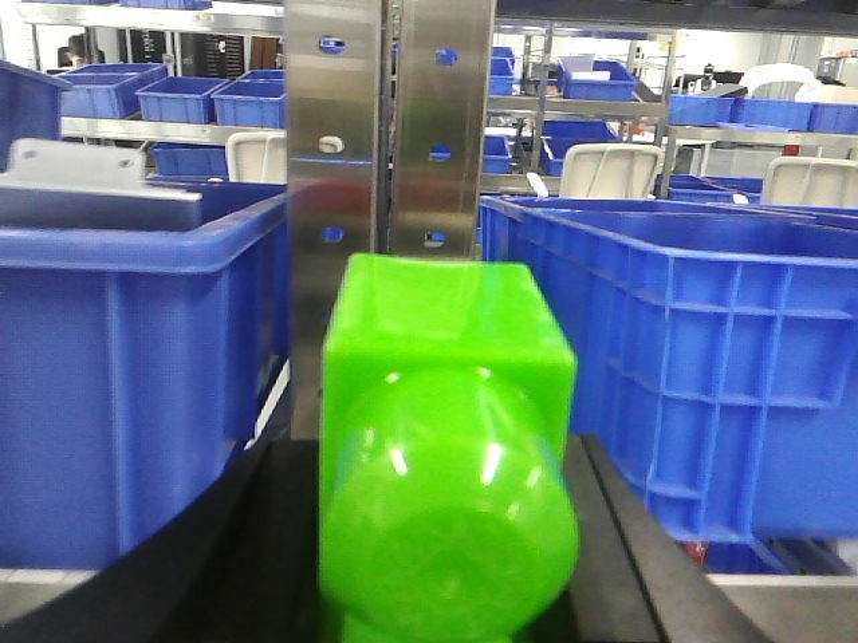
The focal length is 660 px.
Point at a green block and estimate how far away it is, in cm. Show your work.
Location: (437, 335)
Opposite edges: (319, 448), (565, 448)
Span in the image = 565 - 319 = 246 px
Actual span ≈ 3.3 cm
Distance from the camera = focal length · actual span / span in the image = 660 · 3.3 / 246 = 8.9 cm
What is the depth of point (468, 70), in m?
0.33
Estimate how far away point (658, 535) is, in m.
0.08
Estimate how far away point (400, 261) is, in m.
0.11
